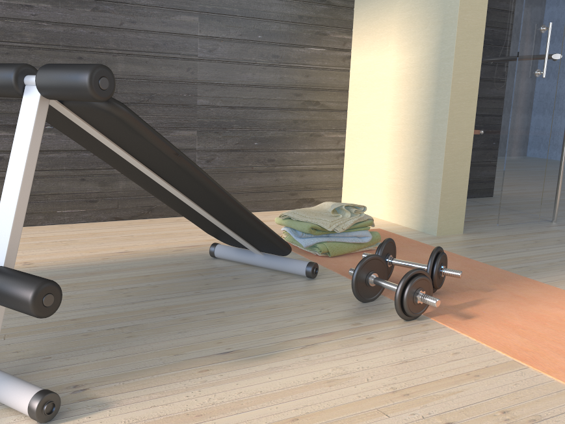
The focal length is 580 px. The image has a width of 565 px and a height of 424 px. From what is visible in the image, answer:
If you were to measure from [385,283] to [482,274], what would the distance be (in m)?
0.68

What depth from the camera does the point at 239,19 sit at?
10.7 ft

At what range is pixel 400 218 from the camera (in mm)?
3363

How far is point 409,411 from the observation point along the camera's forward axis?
133cm

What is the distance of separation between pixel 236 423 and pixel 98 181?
2.10 meters

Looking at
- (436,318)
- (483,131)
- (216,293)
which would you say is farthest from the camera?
(483,131)

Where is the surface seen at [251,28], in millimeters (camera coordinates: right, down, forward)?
(-180, -1052, 3312)

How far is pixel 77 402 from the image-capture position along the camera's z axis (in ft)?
4.22

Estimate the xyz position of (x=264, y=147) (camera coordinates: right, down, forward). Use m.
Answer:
(-0.11, -0.39, 3.50)

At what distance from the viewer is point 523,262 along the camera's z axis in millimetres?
2671

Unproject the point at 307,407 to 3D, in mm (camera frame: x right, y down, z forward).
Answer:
(56, 447, 1321)

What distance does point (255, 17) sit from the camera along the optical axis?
3.31 meters

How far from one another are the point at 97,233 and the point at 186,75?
100cm

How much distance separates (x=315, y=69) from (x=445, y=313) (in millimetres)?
2049

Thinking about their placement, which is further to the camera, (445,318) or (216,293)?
(216,293)

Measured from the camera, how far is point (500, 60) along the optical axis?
153 inches

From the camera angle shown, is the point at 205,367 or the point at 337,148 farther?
the point at 337,148

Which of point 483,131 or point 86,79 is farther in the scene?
point 483,131

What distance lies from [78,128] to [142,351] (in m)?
0.63

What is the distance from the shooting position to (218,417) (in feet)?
4.14

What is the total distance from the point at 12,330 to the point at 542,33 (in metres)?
3.07

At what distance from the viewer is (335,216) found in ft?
8.94

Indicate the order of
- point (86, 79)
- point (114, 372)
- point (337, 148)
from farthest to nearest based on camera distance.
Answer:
1. point (337, 148)
2. point (114, 372)
3. point (86, 79)
